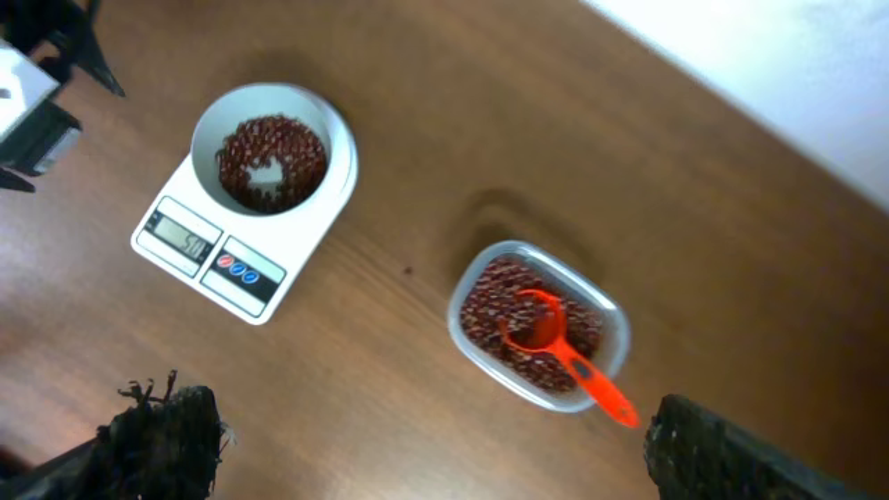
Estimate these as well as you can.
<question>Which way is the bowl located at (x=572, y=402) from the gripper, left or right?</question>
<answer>Right.</answer>
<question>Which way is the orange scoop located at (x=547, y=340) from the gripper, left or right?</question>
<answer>Right.</answer>
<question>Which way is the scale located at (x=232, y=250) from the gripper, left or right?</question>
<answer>Left.</answer>
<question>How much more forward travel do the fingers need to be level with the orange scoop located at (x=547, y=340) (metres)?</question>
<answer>0.280 m.</answer>
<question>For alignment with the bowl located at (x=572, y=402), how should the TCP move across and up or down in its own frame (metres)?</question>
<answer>Right by 0.116 m and down by 0.220 m.</answer>
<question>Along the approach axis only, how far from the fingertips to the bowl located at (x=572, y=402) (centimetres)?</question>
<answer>23.7 cm.</answer>
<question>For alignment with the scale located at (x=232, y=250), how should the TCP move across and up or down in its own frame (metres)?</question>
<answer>Left by 0.205 m and down by 0.112 m.</answer>
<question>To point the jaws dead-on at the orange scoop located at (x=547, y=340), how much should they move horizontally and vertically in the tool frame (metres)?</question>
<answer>Right by 0.099 m and down by 0.185 m.</answer>
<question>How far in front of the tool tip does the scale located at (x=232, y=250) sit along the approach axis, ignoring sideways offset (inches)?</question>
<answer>12.8 in.</answer>
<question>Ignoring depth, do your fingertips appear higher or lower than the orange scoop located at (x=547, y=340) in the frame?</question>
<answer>Lower.</answer>
